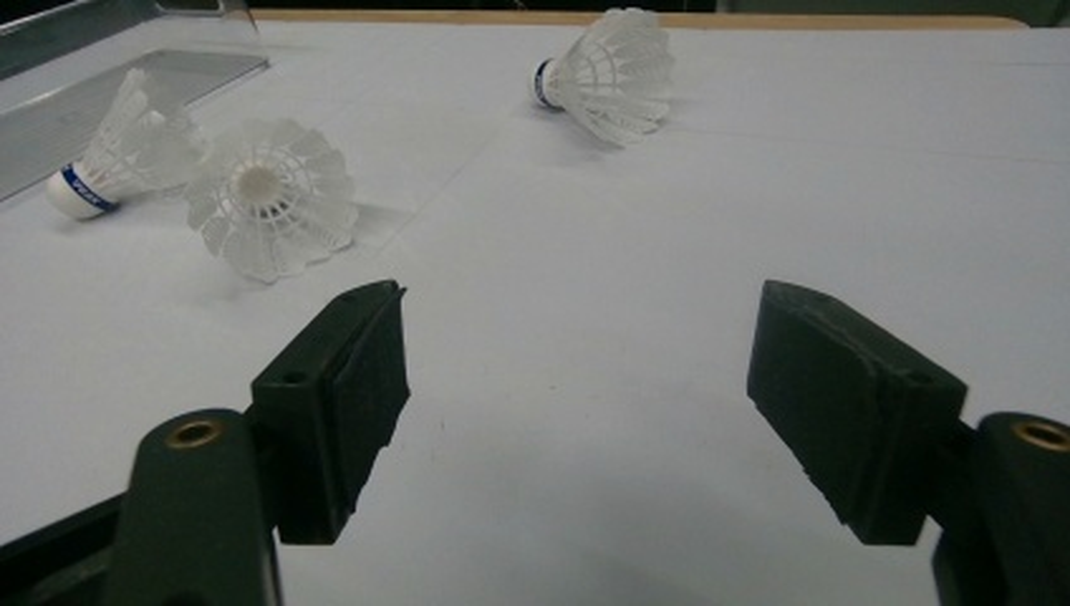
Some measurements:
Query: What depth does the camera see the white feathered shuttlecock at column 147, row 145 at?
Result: 26.7 centimetres
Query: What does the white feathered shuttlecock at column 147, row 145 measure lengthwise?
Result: 7.5 centimetres
